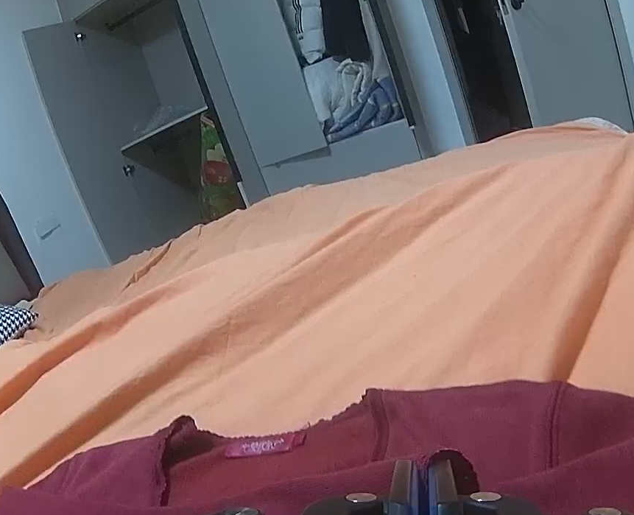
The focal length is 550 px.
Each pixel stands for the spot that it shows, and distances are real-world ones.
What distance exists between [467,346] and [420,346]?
0.118ft

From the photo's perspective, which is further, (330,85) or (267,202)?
(330,85)

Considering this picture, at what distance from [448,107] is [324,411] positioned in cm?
240.2

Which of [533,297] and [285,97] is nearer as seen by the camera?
[533,297]

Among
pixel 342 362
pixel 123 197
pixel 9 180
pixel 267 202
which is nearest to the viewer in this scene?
pixel 342 362

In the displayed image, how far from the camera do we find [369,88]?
8.574ft

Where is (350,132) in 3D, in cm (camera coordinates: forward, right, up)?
(268.2, 15.3, 61.8)

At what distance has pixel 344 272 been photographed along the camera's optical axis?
51.2 cm

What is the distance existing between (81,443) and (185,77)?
3.21 m

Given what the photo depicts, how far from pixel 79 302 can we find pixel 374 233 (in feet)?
4.31

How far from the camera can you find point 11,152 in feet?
7.72

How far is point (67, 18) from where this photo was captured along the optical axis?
8.987ft

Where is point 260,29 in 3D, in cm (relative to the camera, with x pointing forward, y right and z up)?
(259.5, -32.0, 114.2)

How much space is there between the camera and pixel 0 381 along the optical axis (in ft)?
2.03

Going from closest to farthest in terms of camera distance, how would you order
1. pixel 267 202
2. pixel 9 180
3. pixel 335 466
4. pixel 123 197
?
pixel 335 466, pixel 267 202, pixel 9 180, pixel 123 197

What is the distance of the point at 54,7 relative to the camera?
2.67 metres

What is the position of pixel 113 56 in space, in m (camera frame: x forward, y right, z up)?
(3.059, -1.283, 1.245)

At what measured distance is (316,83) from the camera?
2680 mm

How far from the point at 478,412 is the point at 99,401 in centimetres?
33.4

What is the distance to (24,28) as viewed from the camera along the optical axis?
246.8 centimetres

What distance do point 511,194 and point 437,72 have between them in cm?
213.7

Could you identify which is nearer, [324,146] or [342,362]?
[342,362]

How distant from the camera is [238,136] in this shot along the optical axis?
8.825 feet
